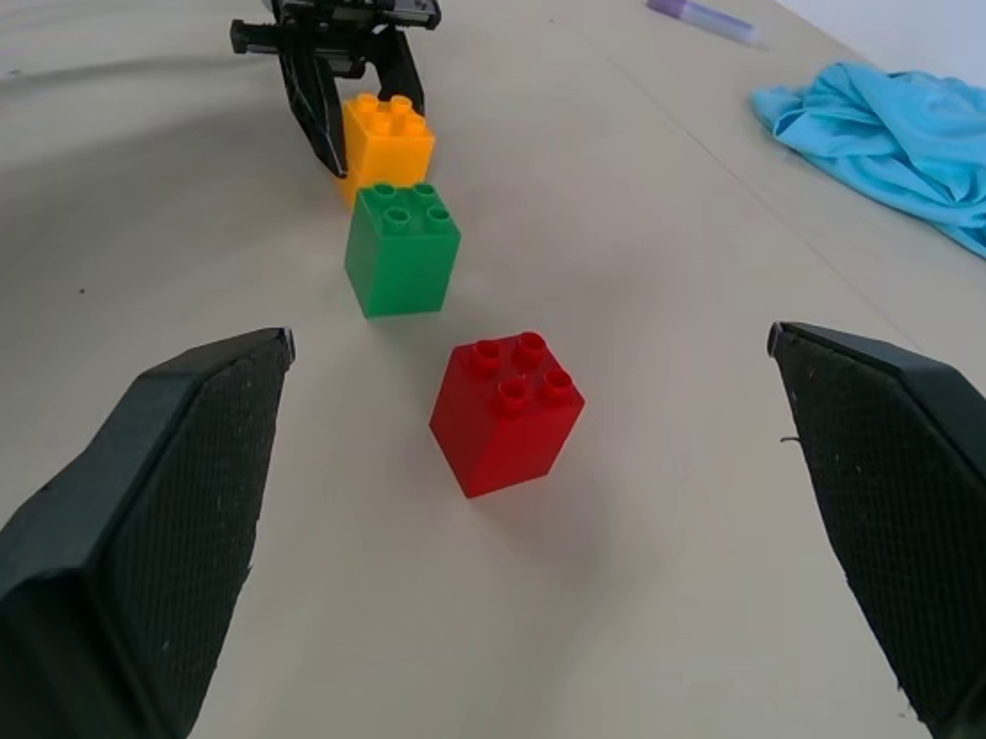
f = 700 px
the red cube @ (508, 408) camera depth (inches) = 7.8
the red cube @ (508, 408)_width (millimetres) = 49
